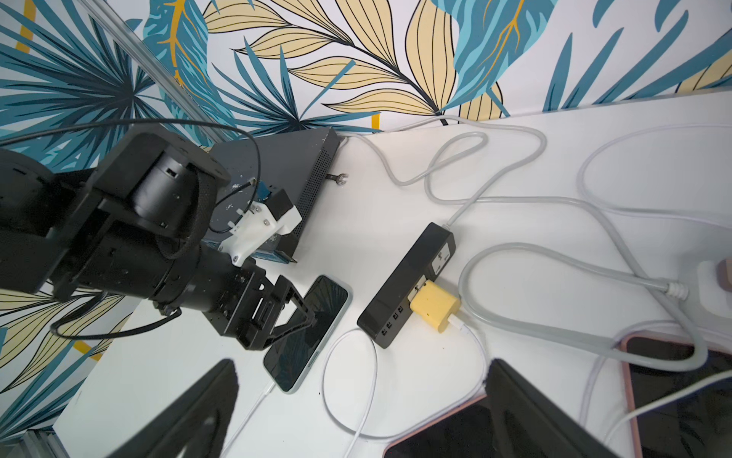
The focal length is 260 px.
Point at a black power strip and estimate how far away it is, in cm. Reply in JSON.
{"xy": [387, 312], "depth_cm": 29.9}
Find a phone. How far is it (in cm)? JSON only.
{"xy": [291, 357], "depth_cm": 36.0}
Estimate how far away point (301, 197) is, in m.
0.489
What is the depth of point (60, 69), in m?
0.519
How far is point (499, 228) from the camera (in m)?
0.351
